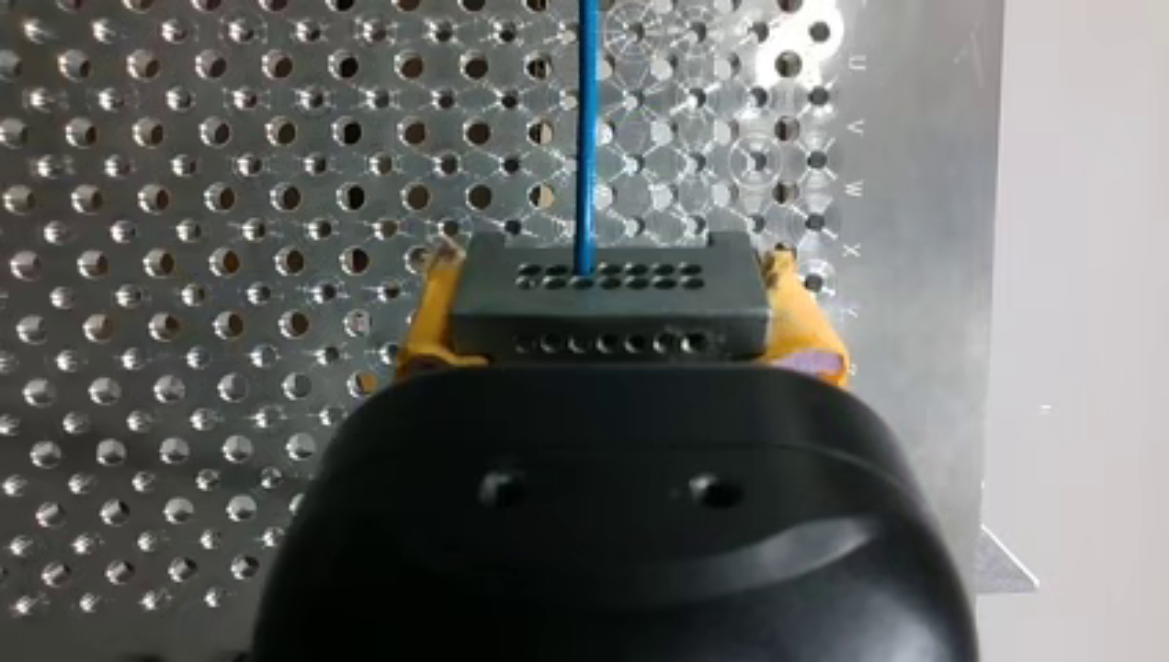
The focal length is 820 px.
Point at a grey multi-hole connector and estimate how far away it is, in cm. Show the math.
Location: (668, 304)
Edge pixels: (456, 296), (765, 296)
Size in the image = 765 - 456 = 309 px
Actual size ≈ 4.2 cm
Depth = focal length × actual size / size in the image = 820 × 4.2 / 309 = 11.1 cm
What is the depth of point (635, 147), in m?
0.27
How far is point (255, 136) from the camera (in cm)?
25.7
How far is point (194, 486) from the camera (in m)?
0.27
